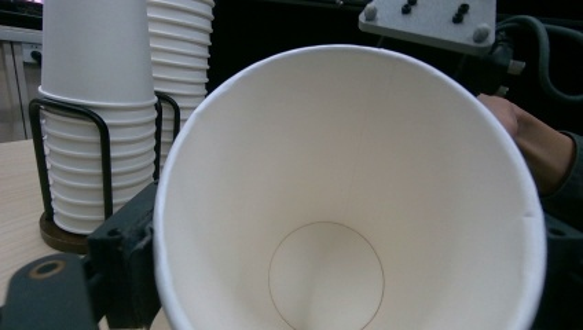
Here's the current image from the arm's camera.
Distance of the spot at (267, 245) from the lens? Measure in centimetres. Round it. Approximately 13 centimetres.
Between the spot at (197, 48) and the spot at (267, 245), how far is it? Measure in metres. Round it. Approximately 0.27 metres.
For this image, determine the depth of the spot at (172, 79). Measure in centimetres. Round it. Approximately 31 centimetres.
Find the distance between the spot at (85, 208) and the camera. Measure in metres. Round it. Approximately 0.26 metres.
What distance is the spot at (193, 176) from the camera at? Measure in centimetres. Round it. Approximately 8 centimetres.
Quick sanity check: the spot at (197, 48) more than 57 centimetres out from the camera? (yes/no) No.
